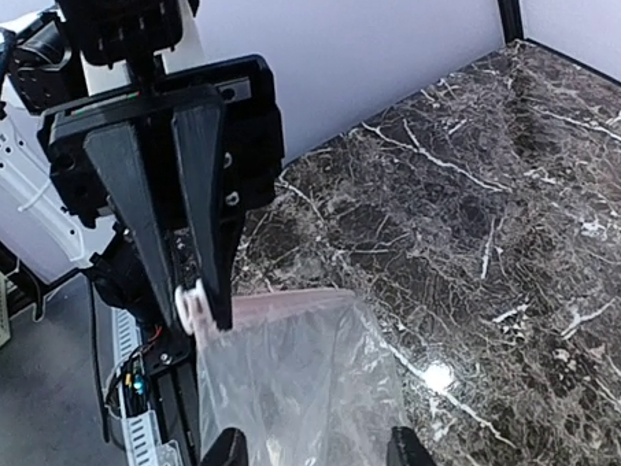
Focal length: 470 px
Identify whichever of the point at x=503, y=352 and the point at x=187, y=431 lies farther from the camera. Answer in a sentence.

The point at x=187, y=431 is the more distant one.

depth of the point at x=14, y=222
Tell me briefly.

Close to 675 mm.

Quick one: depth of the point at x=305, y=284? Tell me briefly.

Around 565 mm.

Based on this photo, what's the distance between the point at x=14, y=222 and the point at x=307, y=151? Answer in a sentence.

It comes to 517 mm.

